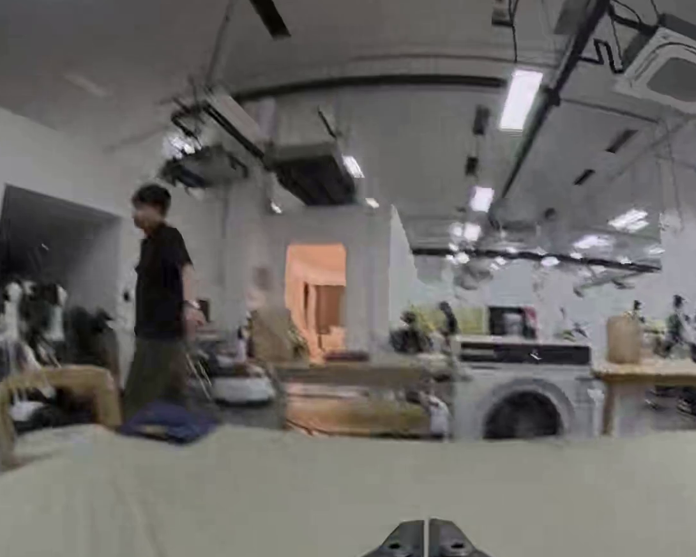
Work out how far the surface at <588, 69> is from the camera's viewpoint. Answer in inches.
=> 174.8 in or so.
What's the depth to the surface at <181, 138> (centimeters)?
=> That's 547.7 cm.
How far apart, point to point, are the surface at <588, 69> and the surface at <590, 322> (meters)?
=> The distance is about 5.166 m.
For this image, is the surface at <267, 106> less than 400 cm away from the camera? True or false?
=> False
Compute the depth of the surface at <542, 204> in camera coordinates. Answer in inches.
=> Around 303.4 in.
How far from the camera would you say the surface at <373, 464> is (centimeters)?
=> Somewhere near 76.1 cm.
